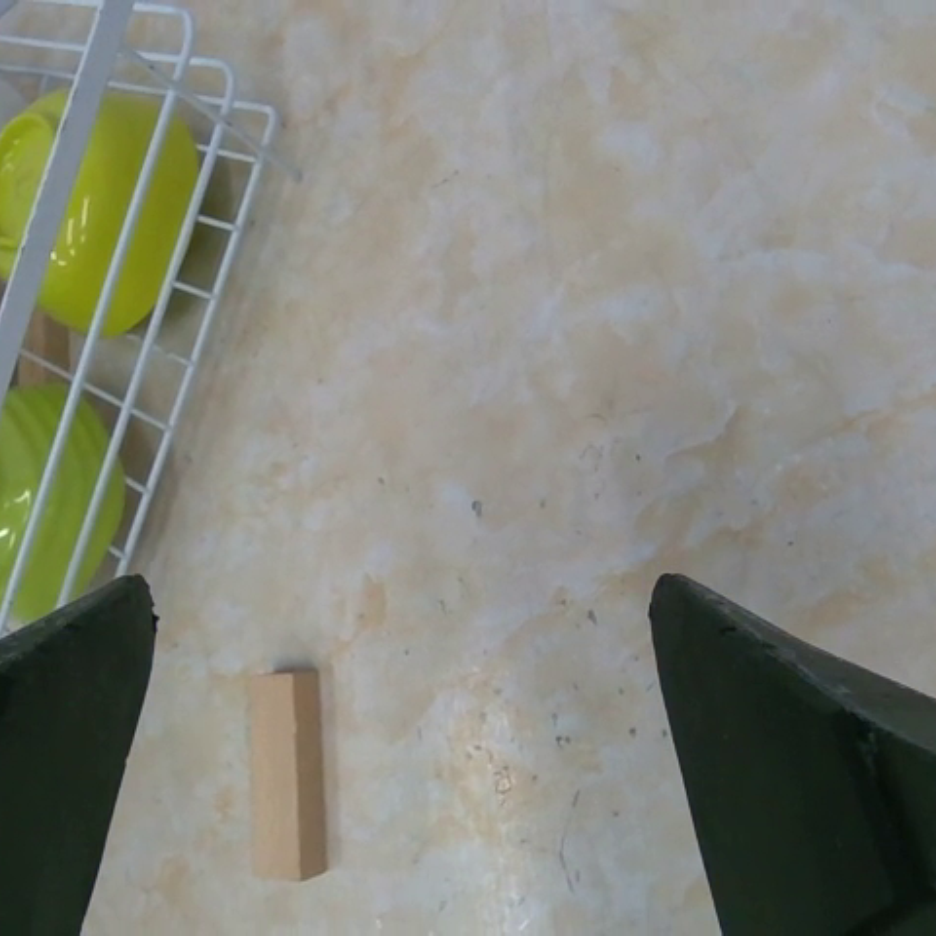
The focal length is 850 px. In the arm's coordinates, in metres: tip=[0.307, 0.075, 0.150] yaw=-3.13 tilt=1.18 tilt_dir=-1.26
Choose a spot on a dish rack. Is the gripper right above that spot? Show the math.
Dish rack: at (133, 389)
Where the gripper would land: (664, 618)
Gap right in the picture ≈ -0.197 m
Gap up in the picture ≈ 0.096 m
Picture right, in the arm's axes = (cos(yaw), sin(yaw)) = (cos(-3.13), sin(-3.13)) = (-1.000, -0.012)
Picture up, in the arm's axes = (-sin(yaw), cos(yaw)) = (0.012, -1.000)
Move = gap right × picture right + gap up × picture up = -0.197 × (-1.000, -0.012) + 0.096 × (0.012, -1.000) = (0.198, -0.094) m
Target = tip + move = (0.307, 0.075) + (0.198, -0.094) = (0.505, -0.019) m
Distance to move = √(0.198² + (-0.094)²) = 0.219 m
Lined up (within 0.02 m)? 0.219 ≥ 0.02, so no
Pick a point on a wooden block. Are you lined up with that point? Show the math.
Wooden block: at (287, 761)
Where the gripper would land: (664, 618)
Gap right in the picture ≈ -0.142 m
Gap up in the picture ≈ -0.049 m
Picture right, in the arm's axes = (cos(yaw), sin(yaw)) = (cos(-3.13), sin(-3.13)) = (-1.000, -0.012)
Picture up, in the arm's axes = (-sin(yaw), cos(yaw)) = (0.012, -1.000)
Move = gap right × picture right + gap up × picture up = -0.142 × (-1.000, -0.012) + (-0.049) × (0.012, -1.000) = (0.141, 0.051) m
Target = tip + move = (0.307, 0.075) + (0.141, 0.051) = (0.448, 0.126) m
Distance to move = √(0.141² + 0.051²) = 0.150 m
Lined up (within 0.02 m)? 0.150 ≥ 0.02, so no
